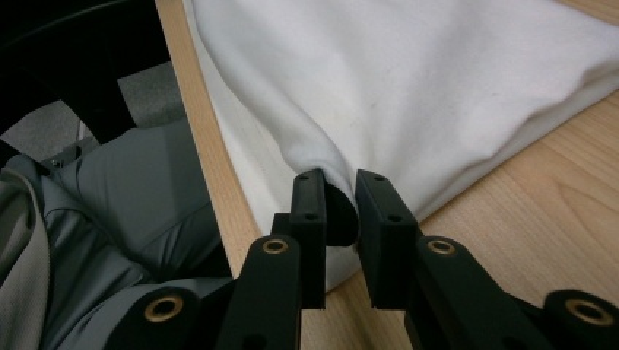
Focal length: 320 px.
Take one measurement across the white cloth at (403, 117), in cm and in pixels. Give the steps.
Physical size ≈ 15.6 cm
Opposite edges: (218, 117), (568, 117)
Size in pixels = 568 − 218 = 350 px
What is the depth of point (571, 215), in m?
0.113
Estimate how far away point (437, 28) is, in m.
0.153
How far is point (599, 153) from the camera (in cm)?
12.4
